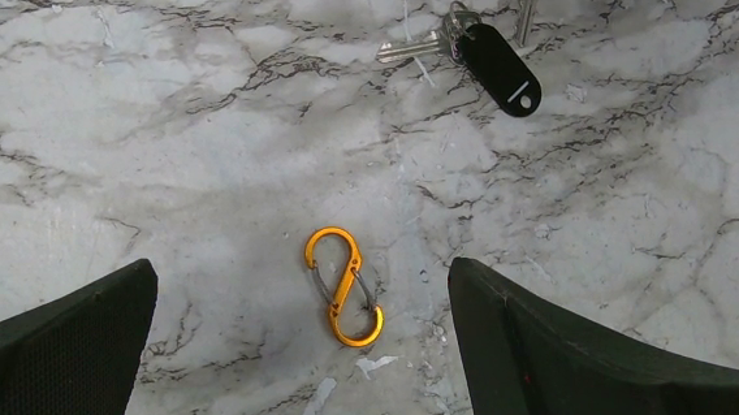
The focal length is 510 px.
To bring the black oblong plastic tag to the orange S-shaped metal clip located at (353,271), should the robot move it toward the left or the right side of the image?
Answer: Left
Should the orange S-shaped metal clip go down or up in the frame in order to reach the black oblong plastic tag?
Answer: Up
Does the width of the black oblong plastic tag fall short of 0.39 inches? True or false?
Answer: False
